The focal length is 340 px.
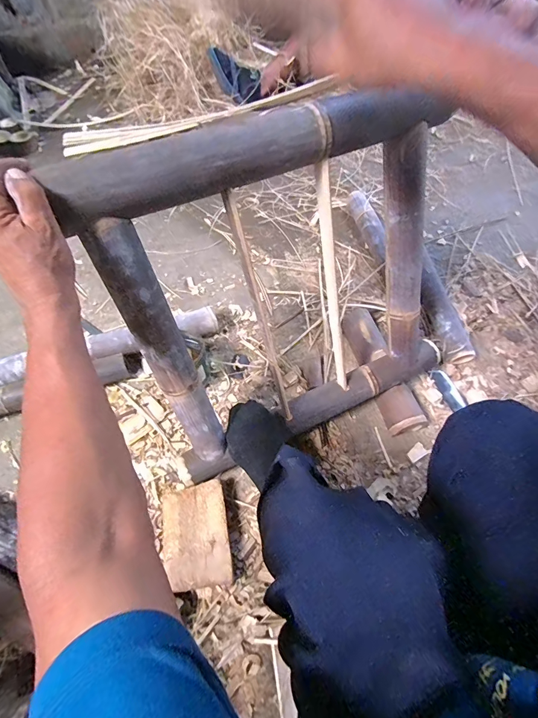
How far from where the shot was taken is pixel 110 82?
1.267m

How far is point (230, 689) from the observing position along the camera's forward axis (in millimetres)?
556

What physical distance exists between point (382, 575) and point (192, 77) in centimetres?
157.8

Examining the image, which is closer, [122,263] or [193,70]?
[122,263]

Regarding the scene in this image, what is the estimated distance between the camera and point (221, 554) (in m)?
0.593

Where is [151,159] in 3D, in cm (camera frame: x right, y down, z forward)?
(-12.2, -20.7, 35.3)

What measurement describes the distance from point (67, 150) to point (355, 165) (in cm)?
97.2

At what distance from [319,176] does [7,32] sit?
1.704 meters

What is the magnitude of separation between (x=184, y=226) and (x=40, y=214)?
2.598 ft

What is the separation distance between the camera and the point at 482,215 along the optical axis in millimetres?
1059

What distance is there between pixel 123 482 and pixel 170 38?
1.598 m

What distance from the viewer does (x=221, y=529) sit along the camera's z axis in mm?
615

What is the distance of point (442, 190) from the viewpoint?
1.119m

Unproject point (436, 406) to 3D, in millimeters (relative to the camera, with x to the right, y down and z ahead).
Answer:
(383, 110, 780)

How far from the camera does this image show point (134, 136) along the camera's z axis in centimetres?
120.7

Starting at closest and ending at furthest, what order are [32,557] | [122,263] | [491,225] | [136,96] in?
[32,557]
[122,263]
[491,225]
[136,96]

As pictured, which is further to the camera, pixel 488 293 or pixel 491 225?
pixel 491 225

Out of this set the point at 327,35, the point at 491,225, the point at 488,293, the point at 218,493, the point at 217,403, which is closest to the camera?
the point at 327,35

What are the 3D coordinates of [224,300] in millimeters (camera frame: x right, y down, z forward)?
(-119, -158, 915)

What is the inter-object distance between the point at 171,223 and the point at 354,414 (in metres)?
0.791

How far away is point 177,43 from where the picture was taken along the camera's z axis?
1.242 m

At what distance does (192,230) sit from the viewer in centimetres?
104.4

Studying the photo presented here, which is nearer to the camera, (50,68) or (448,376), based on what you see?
(448,376)
